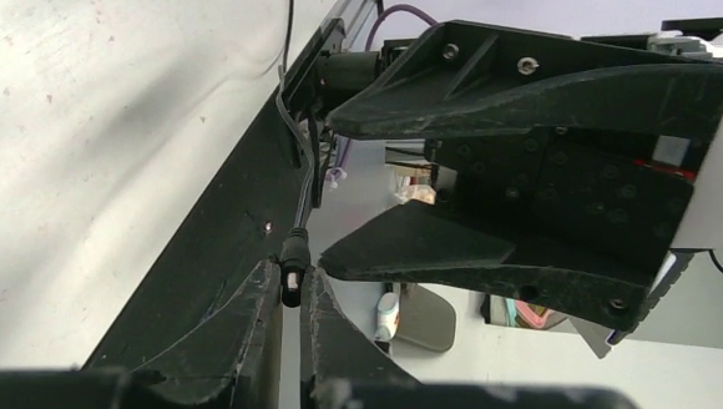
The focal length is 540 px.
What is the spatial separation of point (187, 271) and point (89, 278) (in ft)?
0.274

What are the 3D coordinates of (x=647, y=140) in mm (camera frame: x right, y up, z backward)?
(94, 21, -187)

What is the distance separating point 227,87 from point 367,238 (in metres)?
0.203

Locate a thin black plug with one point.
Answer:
(293, 279)

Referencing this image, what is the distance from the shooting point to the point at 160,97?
0.286 meters

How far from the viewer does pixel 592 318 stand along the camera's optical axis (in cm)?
21.0

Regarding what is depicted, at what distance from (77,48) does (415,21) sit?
630 millimetres

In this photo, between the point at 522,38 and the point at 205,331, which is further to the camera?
the point at 522,38

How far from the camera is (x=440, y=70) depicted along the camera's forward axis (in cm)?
20.4

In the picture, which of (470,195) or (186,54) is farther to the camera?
(186,54)

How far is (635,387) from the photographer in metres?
2.582

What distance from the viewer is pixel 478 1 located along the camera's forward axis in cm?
75.7

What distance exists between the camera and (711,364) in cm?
266.9

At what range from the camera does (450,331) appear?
276.2cm

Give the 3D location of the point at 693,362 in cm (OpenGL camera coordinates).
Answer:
(156.6, -74.9, -267.8)

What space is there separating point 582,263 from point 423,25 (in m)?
0.648

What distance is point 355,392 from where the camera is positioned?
3.3 cm

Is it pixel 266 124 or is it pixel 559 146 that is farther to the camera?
pixel 266 124
